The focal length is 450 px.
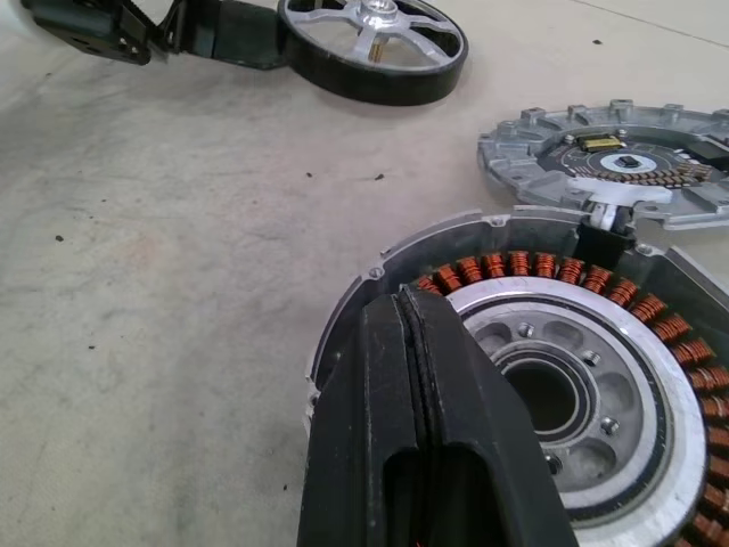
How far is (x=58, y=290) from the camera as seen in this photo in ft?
0.462

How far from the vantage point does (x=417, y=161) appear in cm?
18.0

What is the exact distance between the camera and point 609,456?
89mm

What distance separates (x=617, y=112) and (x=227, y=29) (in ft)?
0.560

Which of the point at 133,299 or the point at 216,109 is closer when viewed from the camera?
the point at 133,299

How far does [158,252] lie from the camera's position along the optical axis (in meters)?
0.150

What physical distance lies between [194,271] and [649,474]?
0.426 feet

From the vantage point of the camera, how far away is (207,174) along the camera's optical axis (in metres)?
0.174

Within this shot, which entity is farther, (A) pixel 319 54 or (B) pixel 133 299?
(A) pixel 319 54

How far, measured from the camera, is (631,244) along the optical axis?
115 millimetres

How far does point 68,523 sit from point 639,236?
173 millimetres

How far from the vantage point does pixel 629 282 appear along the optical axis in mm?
112

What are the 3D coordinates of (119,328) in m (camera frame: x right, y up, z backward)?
(-0.071, -0.016, -0.133)

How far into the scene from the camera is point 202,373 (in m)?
0.123

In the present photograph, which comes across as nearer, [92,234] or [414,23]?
[92,234]

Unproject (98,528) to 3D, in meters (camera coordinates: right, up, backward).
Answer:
(-0.059, -0.058, -0.101)

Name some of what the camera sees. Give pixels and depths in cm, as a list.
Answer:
- motor housing (592, 377): 9.6 cm
- lid (621, 165): 15.4 cm
